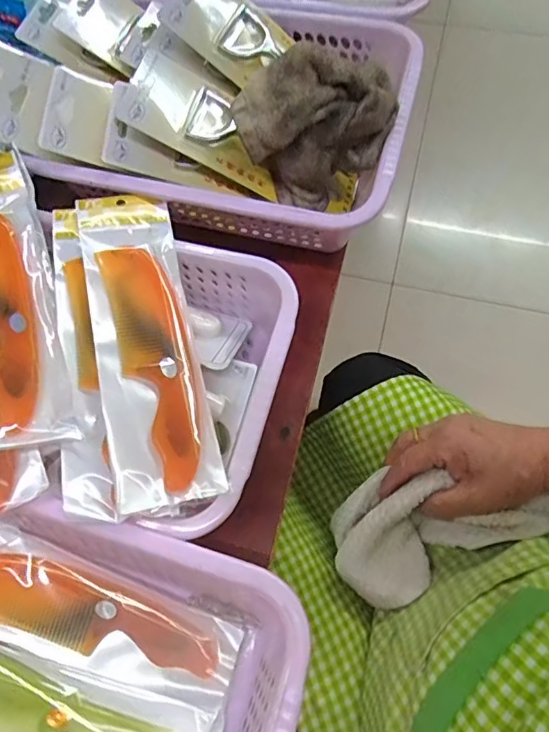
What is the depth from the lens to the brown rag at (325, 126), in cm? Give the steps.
Opposite edges: (260, 166), (377, 64)
Real span parallel to the image plane ≈ 13.7 cm
Span in pixels = √((377 − 260)² + (166 − 64)²) = 155 px
Focal length ≈ 510 px
Distance from the camera = focal length × real span ÷ span in pixels = 510 × 13.7 ÷ 155 = 45.1 cm
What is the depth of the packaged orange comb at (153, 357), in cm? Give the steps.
Opposite edges: (112, 197), (175, 505)
Real span parallel to the image plane ≈ 23.7 cm
Span in pixels = √((175 − 112)² + (505 − 197)²) = 314 px
Distance from the camera = focal length × real span ÷ span in pixels = 510 × 23.7 ÷ 314 = 38.5 cm
